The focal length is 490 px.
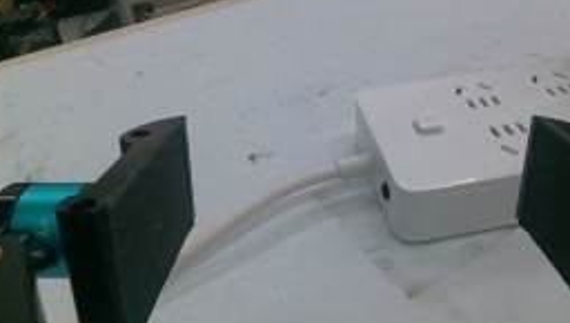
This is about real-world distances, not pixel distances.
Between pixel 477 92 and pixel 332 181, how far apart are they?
8.7 centimetres

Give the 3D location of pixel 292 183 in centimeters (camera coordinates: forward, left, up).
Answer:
(22.9, -0.4, -1.0)

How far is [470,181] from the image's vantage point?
0.189m

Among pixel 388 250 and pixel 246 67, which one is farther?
pixel 246 67

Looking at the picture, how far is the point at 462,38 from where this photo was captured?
0.359 metres

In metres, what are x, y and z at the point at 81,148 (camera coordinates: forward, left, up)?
(0.302, 0.123, 0.008)

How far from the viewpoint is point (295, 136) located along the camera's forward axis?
28.2 centimetres

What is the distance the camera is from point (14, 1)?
2.501m

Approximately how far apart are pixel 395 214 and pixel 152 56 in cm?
27.2

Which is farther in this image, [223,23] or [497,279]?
[223,23]

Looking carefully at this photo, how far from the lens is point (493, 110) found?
0.227 meters

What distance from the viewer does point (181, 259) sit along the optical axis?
20.9 centimetres

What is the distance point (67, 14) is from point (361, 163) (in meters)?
2.778

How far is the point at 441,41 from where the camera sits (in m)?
0.358

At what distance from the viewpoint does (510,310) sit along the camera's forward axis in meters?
0.175

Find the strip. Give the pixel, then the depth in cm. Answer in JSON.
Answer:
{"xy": [555, 136], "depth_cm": 9.4}

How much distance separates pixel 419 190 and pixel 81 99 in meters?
0.265

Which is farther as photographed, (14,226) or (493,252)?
(493,252)
